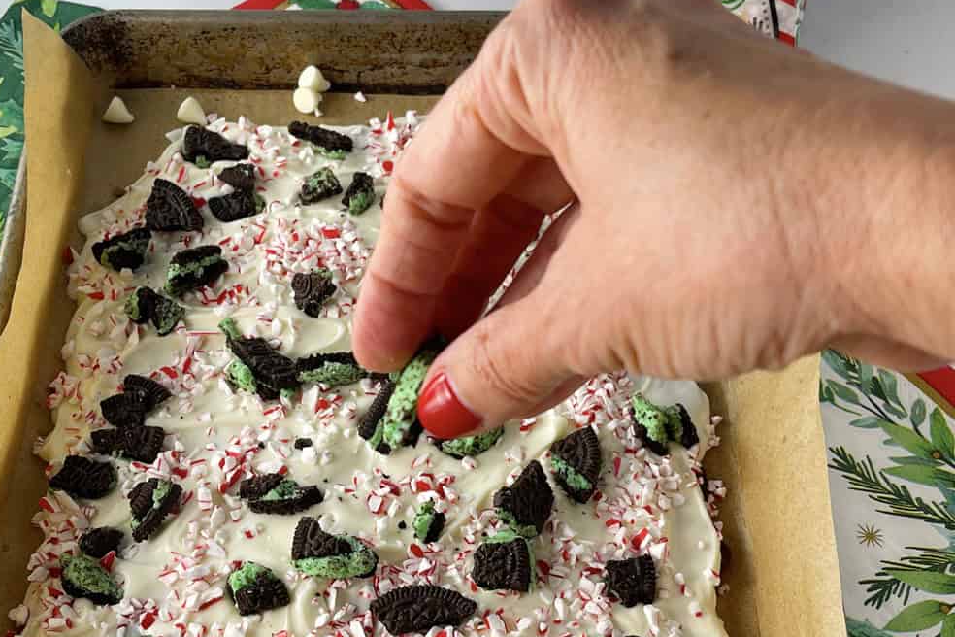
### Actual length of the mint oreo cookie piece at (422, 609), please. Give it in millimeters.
28 mm

